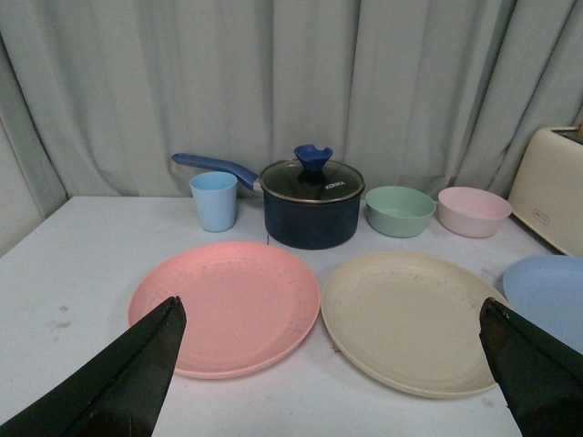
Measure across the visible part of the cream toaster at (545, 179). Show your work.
Actual span: about 18.9 cm
Edges: (545, 128), (545, 239)
Apparent span = 239 - 128 = 111 px
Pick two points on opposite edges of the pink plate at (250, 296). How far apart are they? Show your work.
Actual span: about 21.8 cm
Edges: (129, 310), (318, 310)
Apparent span = 318 - 129 = 189 px
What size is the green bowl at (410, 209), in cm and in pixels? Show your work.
Actual span: about 11.1 cm
Edges: (367, 211), (434, 211)
Apparent span = 434 - 367 = 67 px
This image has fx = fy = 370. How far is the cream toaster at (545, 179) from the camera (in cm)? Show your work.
Depth = focal length * actual span / apparent span = 370 * 18.9 / 111 = 63.0 cm
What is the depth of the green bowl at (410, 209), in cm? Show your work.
Depth = focal length * actual span / apparent span = 370 * 11.1 / 67 = 61.3 cm
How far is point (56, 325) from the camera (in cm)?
43.6
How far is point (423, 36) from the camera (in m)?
0.541
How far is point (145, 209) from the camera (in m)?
0.676
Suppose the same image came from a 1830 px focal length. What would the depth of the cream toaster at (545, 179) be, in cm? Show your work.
Depth = focal length * actual span / apparent span = 1830 * 18.9 / 111 = 311.6 cm
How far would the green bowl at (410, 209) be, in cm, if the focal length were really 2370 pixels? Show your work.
Depth = focal length * actual span / apparent span = 2370 * 11.1 / 67 = 392.6 cm
